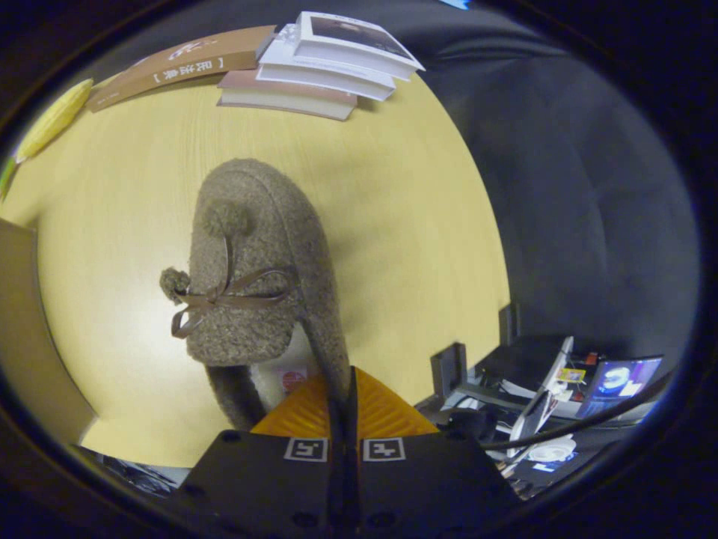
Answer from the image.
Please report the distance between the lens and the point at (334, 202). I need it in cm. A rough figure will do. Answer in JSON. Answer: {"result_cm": 24}
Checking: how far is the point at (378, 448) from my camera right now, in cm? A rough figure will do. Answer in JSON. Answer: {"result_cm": 6}
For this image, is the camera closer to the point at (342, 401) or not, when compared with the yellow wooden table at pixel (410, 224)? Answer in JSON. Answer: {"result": true}
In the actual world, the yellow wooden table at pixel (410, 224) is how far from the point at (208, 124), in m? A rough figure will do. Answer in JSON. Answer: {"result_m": 0.28}
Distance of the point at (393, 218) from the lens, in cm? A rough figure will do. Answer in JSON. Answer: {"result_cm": 27}
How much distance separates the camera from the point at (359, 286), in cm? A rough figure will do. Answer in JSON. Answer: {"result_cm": 25}
